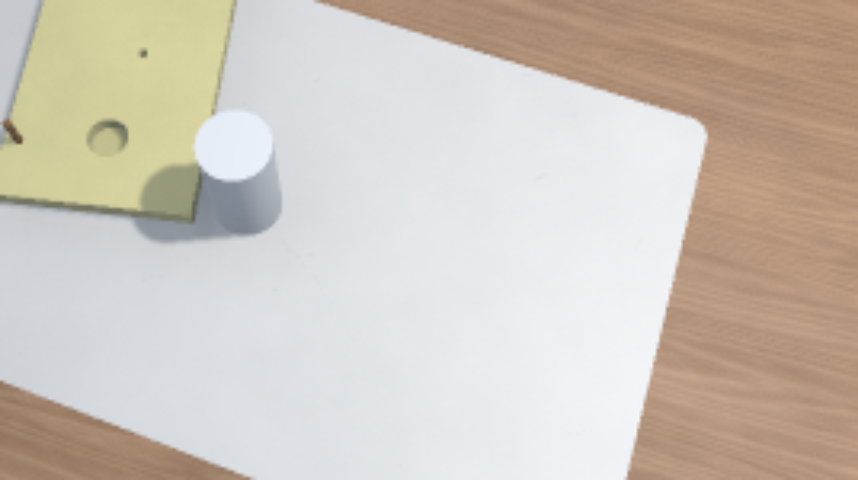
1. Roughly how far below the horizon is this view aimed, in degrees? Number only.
70
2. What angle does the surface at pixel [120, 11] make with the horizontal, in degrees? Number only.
0
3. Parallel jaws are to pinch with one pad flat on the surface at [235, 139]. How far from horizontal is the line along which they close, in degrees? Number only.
90
